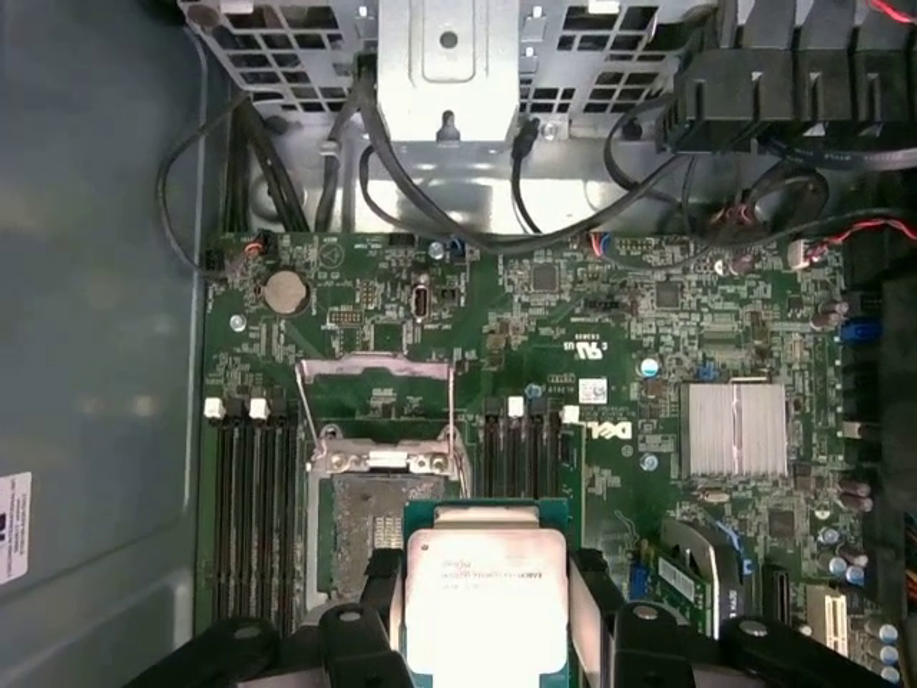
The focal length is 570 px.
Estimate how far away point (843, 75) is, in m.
0.197
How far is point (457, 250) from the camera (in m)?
0.263
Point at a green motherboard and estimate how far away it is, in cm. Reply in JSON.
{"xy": [591, 366], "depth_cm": 26.7}
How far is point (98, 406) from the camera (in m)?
0.196
